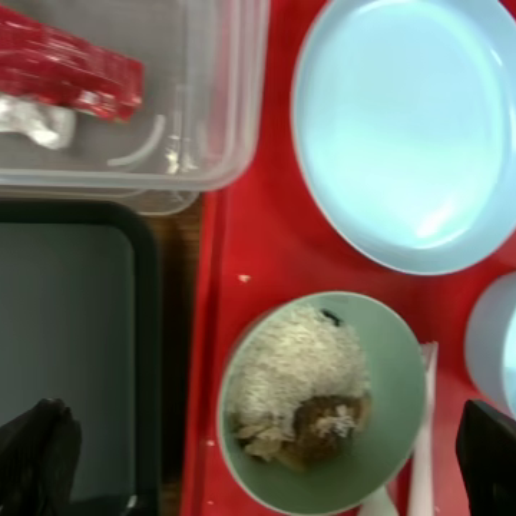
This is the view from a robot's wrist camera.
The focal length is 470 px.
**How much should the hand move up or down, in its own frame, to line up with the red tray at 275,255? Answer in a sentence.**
In the gripper's frame, the vertical correction needed to align with the red tray at 275,255 is 5 centimeters down.

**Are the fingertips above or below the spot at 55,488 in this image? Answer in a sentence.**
The fingertips appear above the spot at 55,488 in the image.

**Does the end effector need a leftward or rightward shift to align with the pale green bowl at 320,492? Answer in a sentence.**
With respect to the fingers, the pale green bowl at 320,492 is located on the right.

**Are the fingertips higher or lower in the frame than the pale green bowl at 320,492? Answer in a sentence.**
The fingertips are higher in the frame.

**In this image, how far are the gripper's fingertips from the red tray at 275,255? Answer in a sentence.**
The distance from the fingertips to the red tray at 275,255 is 18 centimeters.

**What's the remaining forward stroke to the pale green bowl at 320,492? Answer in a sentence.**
Depth-wise, along the approach, the pale green bowl at 320,492 lies in front of the fingers by 10 centimeters.

